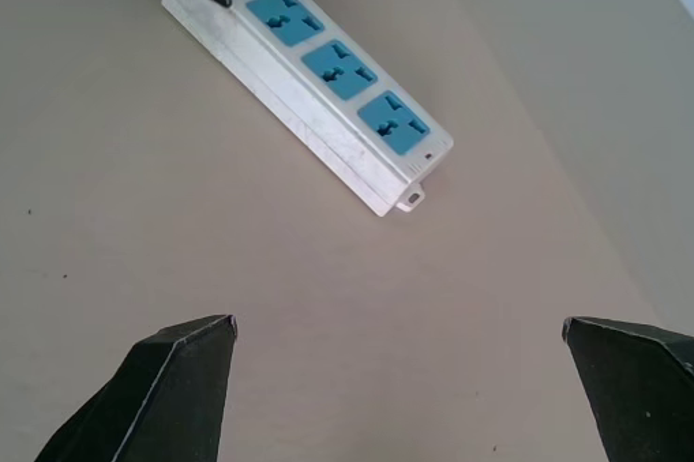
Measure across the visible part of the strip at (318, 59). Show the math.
Physical size ≈ 5.9 cm
Edge pixels: (271, 108), (344, 33)
Apparent size = √((344 − 271)² + (108 − 33)²) = 105 px
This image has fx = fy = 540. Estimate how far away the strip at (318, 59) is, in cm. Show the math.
Distance = focal length × physical size ÷ apparent size = 540 × 5.9 ÷ 105 = 30.3 cm
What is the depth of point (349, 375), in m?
0.259
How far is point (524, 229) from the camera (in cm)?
36.2
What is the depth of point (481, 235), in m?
0.341
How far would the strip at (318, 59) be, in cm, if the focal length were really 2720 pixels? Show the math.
Distance = focal length × physical size ÷ apparent size = 2720 × 5.9 ÷ 105 = 152.8 cm
